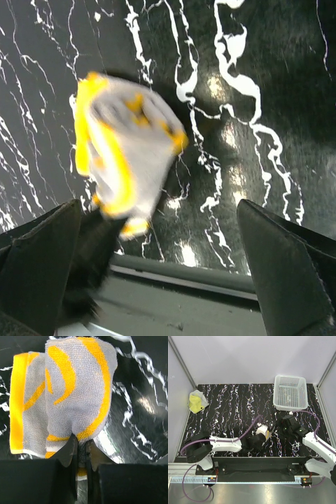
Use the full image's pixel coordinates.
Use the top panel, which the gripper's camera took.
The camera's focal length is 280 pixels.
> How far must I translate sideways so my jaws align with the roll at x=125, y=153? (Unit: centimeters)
2.5 cm to the left, more or less.
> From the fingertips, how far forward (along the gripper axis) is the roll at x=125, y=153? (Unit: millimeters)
About 58 mm along the axis.
